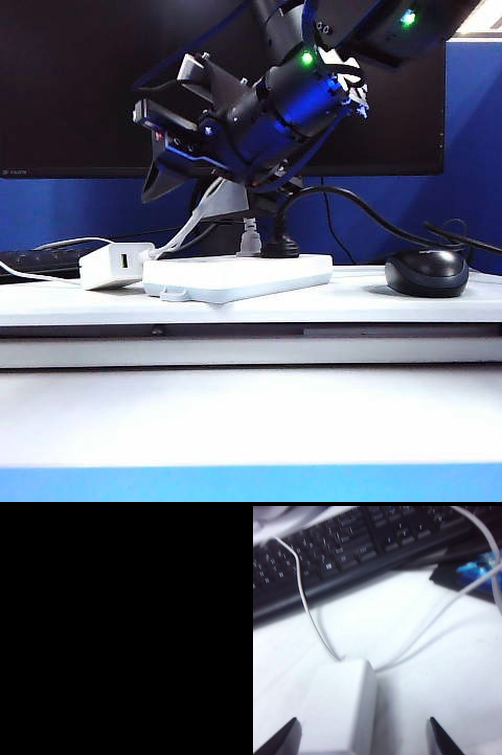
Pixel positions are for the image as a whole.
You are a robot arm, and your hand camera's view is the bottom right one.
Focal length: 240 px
### Is the keyboard near (321, 552) beyond where the jaws end up after a 400 mm advance along their pointing direction? Answer yes or no.
no

### Is the charger near (338, 709) beyond where the jaws end up after a 70 mm advance along their pointing direction? Answer yes or no.
no

### How big is the sideways gap from the hand to the keyboard near (321, 552), and which way?
left: 75 mm

### Where does the charger near (338, 709) sit, left or right, with respect to the gripper?
left

